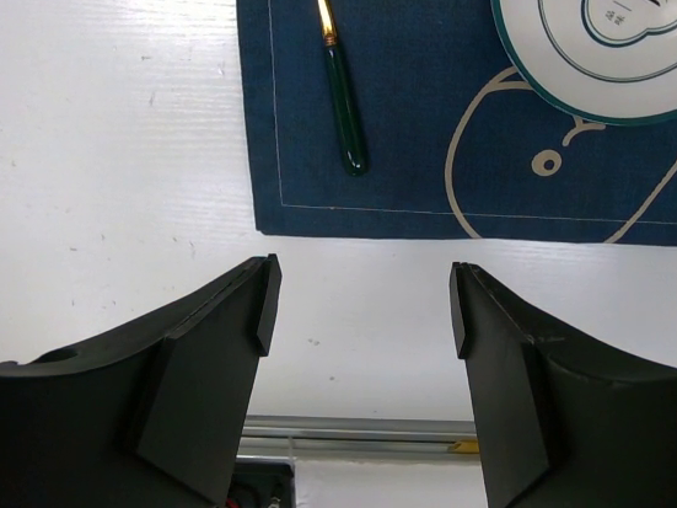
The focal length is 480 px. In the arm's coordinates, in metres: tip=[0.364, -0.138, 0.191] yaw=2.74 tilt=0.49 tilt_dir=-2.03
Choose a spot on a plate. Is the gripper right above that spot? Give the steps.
Plate: at (630, 19)
Where the gripper would land: (365, 137)
Offset right in the picture ≈ 0.155 m
Offset up in the picture ≈ 0.071 m
Picture right, in the arm's axes = (cos(yaw), sin(yaw)) = (cos(2.74), sin(2.74)) = (-0.920, 0.391)
Picture up, in the arm's axes = (-sin(yaw), cos(yaw)) = (-0.391, -0.920)
Move = offset right * picture right + offset up * picture up = 0.155 * (-0.920, 0.391) + 0.071 * (-0.391, -0.920) = (-0.170, -0.005) m
Target = tip + move = (0.364, -0.138) + (-0.170, -0.005) = (0.194, -0.143) m
Length of the move = sqrt((-0.170)^2 + (-0.005)^2) = 0.170 m
Lined up (within 0.02 m)? 0.170 >= 0.02, so no
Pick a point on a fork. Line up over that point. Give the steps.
Fork: at (354, 156)
Where the gripper would land: (365, 137)
Offset right in the picture ≈ -0.007 m
Offset up in the picture ≈ -0.012 m
Picture right, in the arm's axes = (cos(yaw), sin(yaw)) = (cos(2.74), sin(2.74)) = (-0.920, 0.391)
Picture up, in the arm's axes = (-sin(yaw), cos(yaw)) = (-0.391, -0.920)
Move = offset right * picture right + offset up * picture up = -0.007 * (-0.920, 0.391) + (-0.012) * (-0.391, -0.920) = (0.011, 0.008) m
Target = tip + move = (0.364, -0.138) + (0.011, 0.008) = (0.375, -0.130) m
Length of the move = sqrt(0.011^2 + 0.008^2) = 0.014 m
Lined up already (within 0.02 m)? 0.014 < 0.02, so yes
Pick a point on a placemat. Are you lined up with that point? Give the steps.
Placemat: at (474, 158)
Where the gripper would land: (365, 137)
Offset right in the picture ≈ 0.072 m
Offset up in the picture ≈ -0.014 m
Picture right, in the arm's axes = (cos(yaw), sin(yaw)) = (cos(2.74), sin(2.74)) = (-0.920, 0.391)
Picture up, in the arm's axes = (-sin(yaw), cos(yaw)) = (-0.391, -0.920)
Move = offset right * picture right + offset up * picture up = 0.072 * (-0.920, 0.391) + (-0.014) * (-0.391, -0.920) = (-0.061, 0.041) m
Target = tip + move = (0.364, -0.138) + (-0.061, 0.041) = (0.303, -0.097) m
Length of the move = sqrt((-0.061)^2 + 0.041^2) = 0.073 m
Lined up (within 0.02 m)? 0.073 >= 0.02, so no
